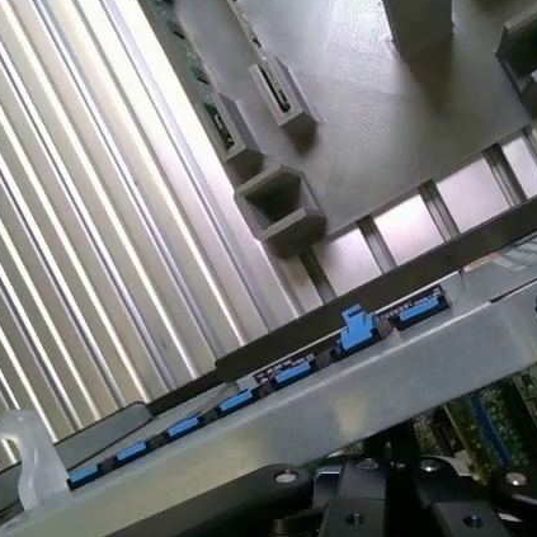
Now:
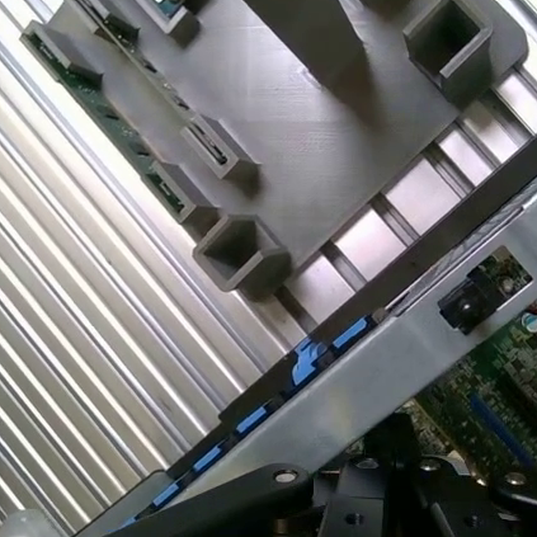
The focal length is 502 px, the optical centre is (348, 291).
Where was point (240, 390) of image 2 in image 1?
[241, 342]
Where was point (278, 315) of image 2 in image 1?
[298, 277]
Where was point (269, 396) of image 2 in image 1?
[272, 355]
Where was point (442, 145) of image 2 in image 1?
[504, 148]
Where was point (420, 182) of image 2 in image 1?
[474, 179]
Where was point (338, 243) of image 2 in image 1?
[376, 219]
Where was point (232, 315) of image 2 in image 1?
[251, 266]
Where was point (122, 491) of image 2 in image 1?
[95, 415]
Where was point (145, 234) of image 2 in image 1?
[181, 163]
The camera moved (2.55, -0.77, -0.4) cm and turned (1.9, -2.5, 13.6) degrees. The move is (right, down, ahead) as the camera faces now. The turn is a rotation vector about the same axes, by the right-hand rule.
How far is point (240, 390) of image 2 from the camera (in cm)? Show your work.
In image 1: (241, 342)
Lens distortion: small
Corrected for the turn = (241, 342) rotated by (-1.9, 2.5, -13.6) degrees = (280, 379)
Shift in x = 280 − 240 = 40 px
Pixels from centre = 280 − 348 = -68 px
Depth = (focal length × move right − pixels from centre × move ahead) / shift = (502 × 2.55 − (-68) × (-0.4)) / 40 = (1280.1 − 27.2) / 40 = 1252.9 / 40 = 31.3 cm
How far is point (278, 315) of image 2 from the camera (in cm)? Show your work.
In image 1: (298, 277)
Lens distortion: small
Corrected for the turn = (298, 277) rotated by (-1.9, 2.5, -13.6) degrees = (320, 303)
Shift in x = 320 − 278 = 42 px
Pixels from centre = 320 − 348 = -28 px
Depth = (focal length × move right − pixels from centre × move ahead) / shift = (502 × 2.55 − (-28) × (-0.4)) / 42 = (1280.1 − 11.2) / 42 = 1268.9 / 42 = 30.2 cm
